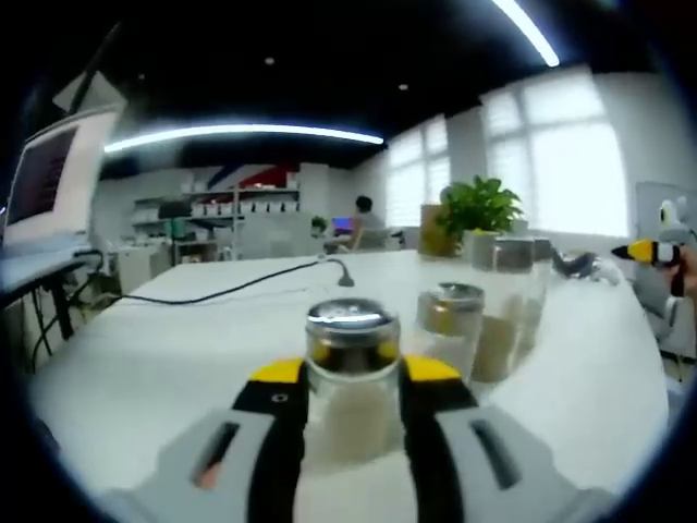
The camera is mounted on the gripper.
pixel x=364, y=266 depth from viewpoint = 0.79 meters
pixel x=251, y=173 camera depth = 4.60 meters
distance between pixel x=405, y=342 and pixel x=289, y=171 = 5.33 meters
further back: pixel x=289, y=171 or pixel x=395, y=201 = pixel x=289, y=171
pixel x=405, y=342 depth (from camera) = 0.24 meters
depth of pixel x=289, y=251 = 1.36 meters
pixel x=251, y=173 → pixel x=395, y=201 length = 3.32 meters
